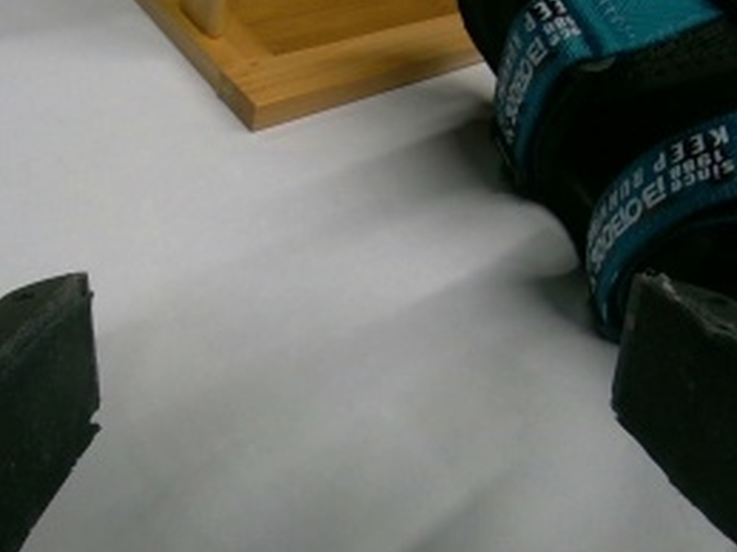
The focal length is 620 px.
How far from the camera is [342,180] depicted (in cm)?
18.1

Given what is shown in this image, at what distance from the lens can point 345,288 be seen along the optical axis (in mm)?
157

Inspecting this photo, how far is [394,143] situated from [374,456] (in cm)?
10.3

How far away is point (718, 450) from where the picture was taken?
0.265 ft

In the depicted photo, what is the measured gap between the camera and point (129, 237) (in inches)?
5.84

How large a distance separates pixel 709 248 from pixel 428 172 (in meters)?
0.094

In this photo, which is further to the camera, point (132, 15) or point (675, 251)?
point (132, 15)

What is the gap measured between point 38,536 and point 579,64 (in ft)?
0.501

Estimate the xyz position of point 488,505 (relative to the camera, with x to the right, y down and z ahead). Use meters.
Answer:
(0.025, 0.048, 0.134)

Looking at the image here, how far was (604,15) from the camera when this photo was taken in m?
0.151

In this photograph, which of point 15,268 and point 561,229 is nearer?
point 15,268

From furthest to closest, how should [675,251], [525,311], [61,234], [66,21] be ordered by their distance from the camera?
[66,21]
[525,311]
[61,234]
[675,251]

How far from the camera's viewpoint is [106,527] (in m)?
0.109

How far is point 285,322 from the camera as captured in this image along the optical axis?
0.481ft

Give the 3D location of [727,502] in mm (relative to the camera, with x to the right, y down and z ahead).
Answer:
(43, 27, 80)

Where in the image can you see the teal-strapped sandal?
[678, 135]

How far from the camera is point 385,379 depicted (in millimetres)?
145
